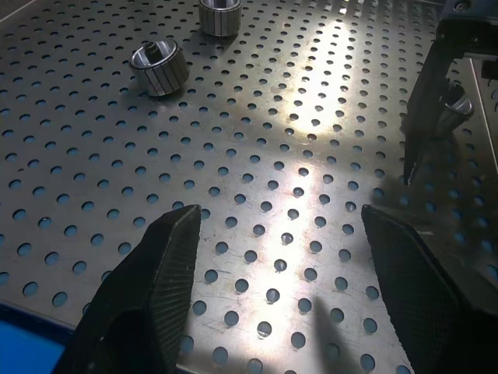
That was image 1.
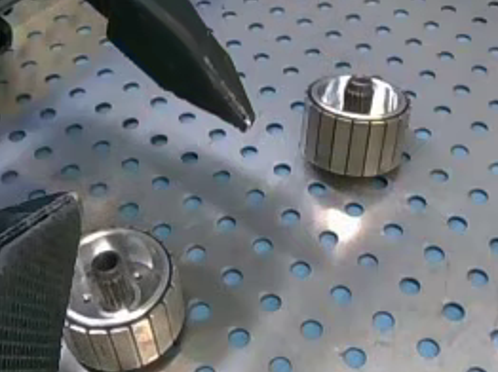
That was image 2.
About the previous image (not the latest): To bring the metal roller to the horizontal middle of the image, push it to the right.
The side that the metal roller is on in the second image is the right.
